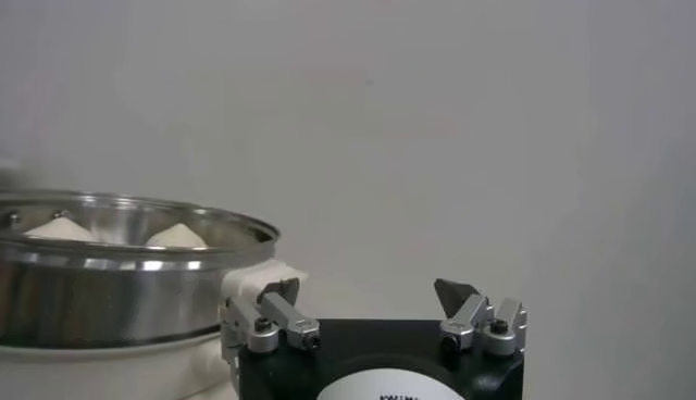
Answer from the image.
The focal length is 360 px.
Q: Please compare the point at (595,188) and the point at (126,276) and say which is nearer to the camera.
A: the point at (126,276)
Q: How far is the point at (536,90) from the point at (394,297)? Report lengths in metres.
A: about 0.384 meters
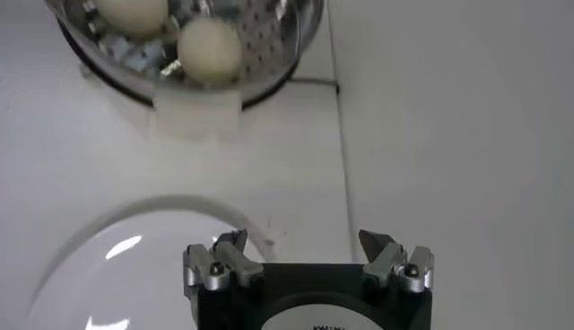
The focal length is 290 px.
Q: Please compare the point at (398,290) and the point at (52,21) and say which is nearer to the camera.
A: the point at (398,290)
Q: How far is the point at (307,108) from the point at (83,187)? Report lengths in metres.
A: about 0.385 meters
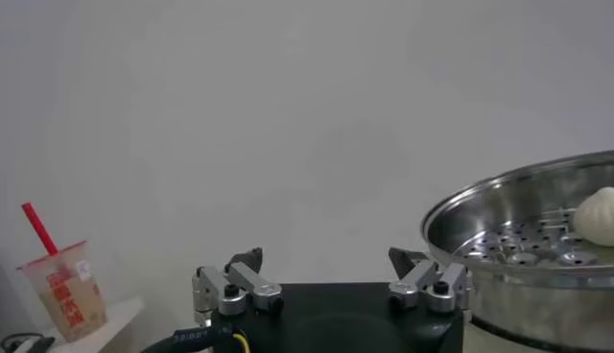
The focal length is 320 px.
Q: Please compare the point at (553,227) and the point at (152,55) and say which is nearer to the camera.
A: the point at (553,227)
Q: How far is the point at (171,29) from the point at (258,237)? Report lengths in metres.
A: about 0.421 meters
